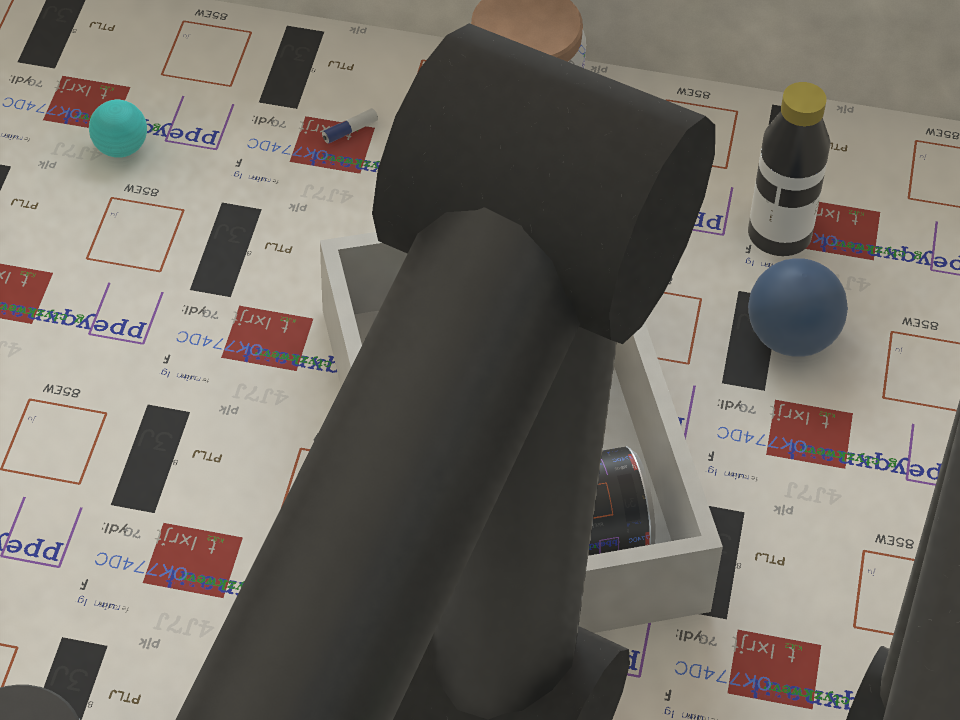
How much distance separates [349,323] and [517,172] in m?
0.659

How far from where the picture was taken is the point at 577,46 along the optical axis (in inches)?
68.01

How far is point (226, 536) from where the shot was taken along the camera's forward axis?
159.7 centimetres

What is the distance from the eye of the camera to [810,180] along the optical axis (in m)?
1.702

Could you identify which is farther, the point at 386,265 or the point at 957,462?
the point at 386,265

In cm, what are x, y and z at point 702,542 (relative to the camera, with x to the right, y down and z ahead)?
(13.9, 11.4, 151.3)

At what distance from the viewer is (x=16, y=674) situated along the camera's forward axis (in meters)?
1.527

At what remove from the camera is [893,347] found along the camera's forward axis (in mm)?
1711

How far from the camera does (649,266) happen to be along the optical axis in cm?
100.2

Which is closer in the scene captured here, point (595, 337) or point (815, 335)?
point (595, 337)

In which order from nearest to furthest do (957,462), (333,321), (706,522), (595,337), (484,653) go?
(957,462) → (595,337) → (484,653) → (706,522) → (333,321)

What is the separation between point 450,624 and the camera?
1218mm

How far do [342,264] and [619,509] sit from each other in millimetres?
279

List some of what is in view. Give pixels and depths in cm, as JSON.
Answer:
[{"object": "ball", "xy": [798, 307], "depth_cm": 165.3}]

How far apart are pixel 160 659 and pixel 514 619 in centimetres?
41.4

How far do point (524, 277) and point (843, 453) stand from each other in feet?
2.394

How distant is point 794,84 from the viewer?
5.495 ft

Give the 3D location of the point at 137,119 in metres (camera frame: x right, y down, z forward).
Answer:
(-0.252, -0.177, 1.782)
